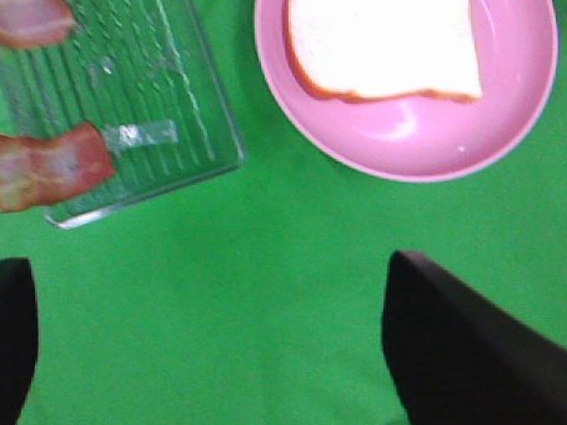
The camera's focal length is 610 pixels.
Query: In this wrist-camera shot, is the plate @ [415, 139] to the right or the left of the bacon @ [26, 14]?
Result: right
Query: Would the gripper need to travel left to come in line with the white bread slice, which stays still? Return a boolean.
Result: false
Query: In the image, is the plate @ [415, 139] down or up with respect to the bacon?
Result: down
